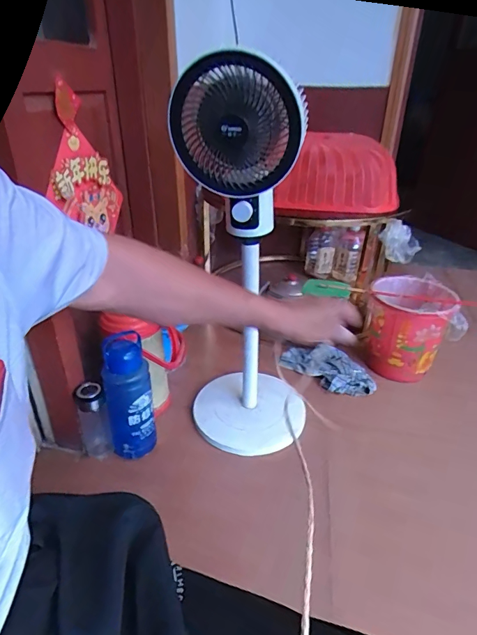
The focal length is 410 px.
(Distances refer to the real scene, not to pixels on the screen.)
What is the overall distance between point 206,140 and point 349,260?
1.169 meters

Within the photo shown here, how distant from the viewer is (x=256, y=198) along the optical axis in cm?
75.1

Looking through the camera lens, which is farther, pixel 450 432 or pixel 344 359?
pixel 344 359

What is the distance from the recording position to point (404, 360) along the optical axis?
3.906 ft

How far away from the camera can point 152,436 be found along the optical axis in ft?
3.257

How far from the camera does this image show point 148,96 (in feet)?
3.501

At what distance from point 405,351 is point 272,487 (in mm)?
549

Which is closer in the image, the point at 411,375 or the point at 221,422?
the point at 221,422

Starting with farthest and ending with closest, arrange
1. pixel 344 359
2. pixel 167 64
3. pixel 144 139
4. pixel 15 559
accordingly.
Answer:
pixel 344 359, pixel 144 139, pixel 167 64, pixel 15 559

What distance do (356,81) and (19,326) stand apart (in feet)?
5.691

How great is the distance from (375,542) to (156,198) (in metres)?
1.073

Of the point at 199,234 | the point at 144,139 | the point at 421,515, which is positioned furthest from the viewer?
the point at 199,234

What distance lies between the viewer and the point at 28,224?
0.326 meters

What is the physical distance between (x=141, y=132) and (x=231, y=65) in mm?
637

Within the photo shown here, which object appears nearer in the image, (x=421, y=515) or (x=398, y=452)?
(x=421, y=515)

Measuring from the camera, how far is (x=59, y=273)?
1.195 feet

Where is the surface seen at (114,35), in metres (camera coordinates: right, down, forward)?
(-0.311, -0.711, 1.019)

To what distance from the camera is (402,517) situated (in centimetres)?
86.5

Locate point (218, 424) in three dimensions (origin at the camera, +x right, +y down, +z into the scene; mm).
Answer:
(-51, 276, 1044)

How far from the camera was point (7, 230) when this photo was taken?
30.0 centimetres

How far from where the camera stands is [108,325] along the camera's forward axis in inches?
38.03

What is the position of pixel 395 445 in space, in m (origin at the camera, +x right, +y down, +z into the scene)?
(0.408, 0.335, 1.057)

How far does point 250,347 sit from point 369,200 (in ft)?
1.828
